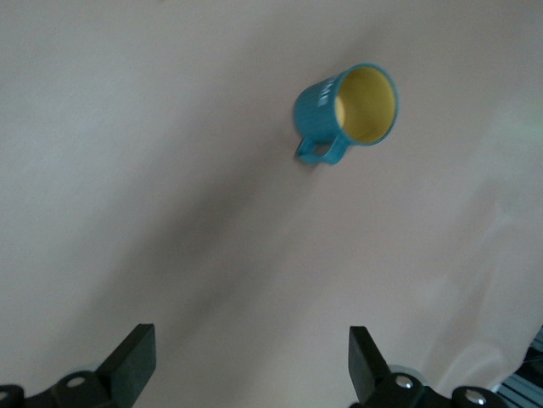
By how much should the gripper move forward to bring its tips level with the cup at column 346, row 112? 24.4 cm
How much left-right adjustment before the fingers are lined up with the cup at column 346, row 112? Right: 9.7 cm
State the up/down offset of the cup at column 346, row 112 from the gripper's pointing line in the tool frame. Up: 15.5 cm
